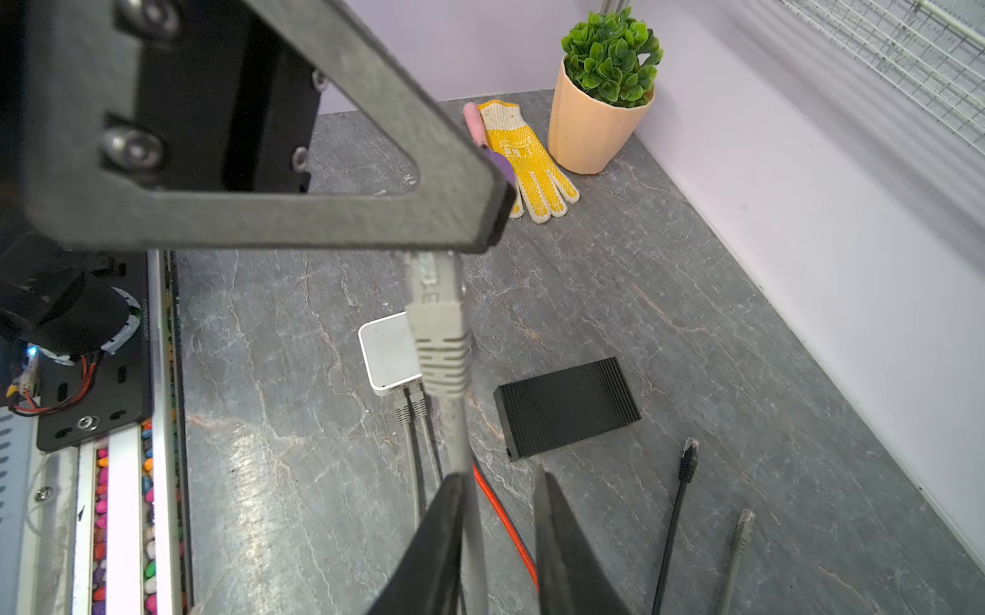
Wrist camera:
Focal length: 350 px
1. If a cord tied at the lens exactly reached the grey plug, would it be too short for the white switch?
yes
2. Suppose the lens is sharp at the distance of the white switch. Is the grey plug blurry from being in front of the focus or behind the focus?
in front of the focus
